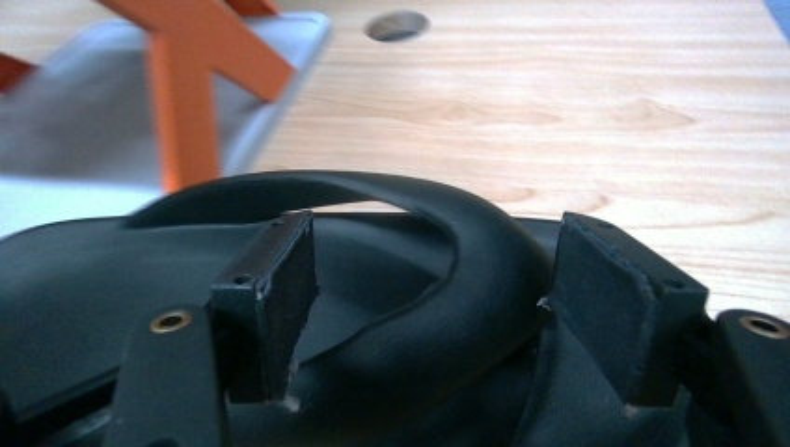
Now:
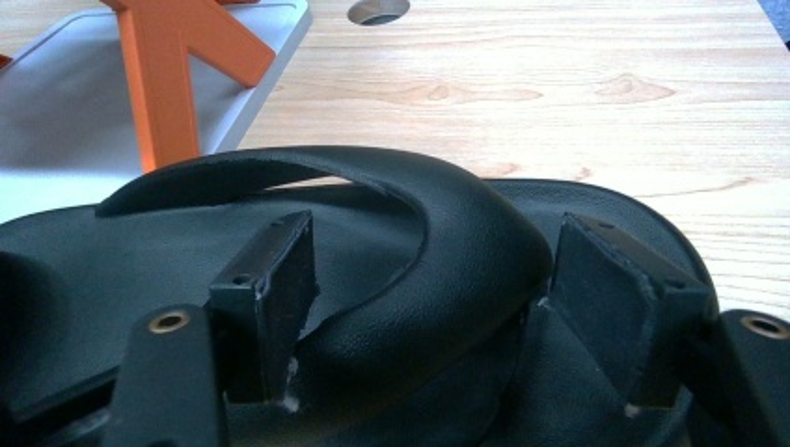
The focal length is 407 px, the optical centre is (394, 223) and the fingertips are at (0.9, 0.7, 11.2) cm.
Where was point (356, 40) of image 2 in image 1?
[375, 56]
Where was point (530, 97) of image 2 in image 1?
[547, 121]
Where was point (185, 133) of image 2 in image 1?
[205, 147]
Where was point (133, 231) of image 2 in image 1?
[158, 244]
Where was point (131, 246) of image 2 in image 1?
[154, 258]
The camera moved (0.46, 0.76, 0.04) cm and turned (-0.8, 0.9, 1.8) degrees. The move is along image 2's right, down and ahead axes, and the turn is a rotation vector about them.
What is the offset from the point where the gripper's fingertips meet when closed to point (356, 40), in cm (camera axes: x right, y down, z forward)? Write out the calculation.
In image 1: (375, 56)
Lens distortion: small, but the point shifts too little to triangulate reliably
Estimated depth ≈ 29.2 cm
Right of the camera = (x - centre x) * depth / focal length = (356 - 394) * 29.2 / 407 = -2.7 cm
Down from the camera = (y - centre y) * depth / focal length = (40 - 223) * 29.2 / 407 = -13.1 cm
Offset = (right, down, depth) - fingertips = (-2.7, -13.1, 29.2) - (0.9, 0.7, 11.2) = (-3.6, -13.8, 18.0) cm
Would the fingertips close on that exact spot? no
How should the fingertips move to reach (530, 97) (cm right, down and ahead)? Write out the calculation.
In image 1: (547, 121)
Lens distortion: small
Without the rotation = (547, 121) rotated by (0.8, -0.9, -1.8) degrees = (537, 111)
Parallax in y = 111 - 97 = 14 px
Pixels from centre = 111 - 223 = -112 px
Depth = (focal length * move down - pixels from centre * move ahead) / parallax = (407 * 0.76 - (-112) * 0.04) / 14 = (309.32 - (-4.48)) / 14 = 313.8 / 14 = 22.4 cm
Right of the camera = (x - centre x) * depth / focal length = (530 - 394) * 22.4 / 407 = 7.5 cm
Down from the camera = (y - centre y) * depth / focal length = (97 - 223) * 22.4 / 407 = -6.9 cm
Offset = (right, down, depth) - fingertips = (7.5, -6.9, 22.4) - (0.9, 0.7, 11.2) = (6.6, -7.6, 11.2) cm
Would the fingertips close on that exact spot? no
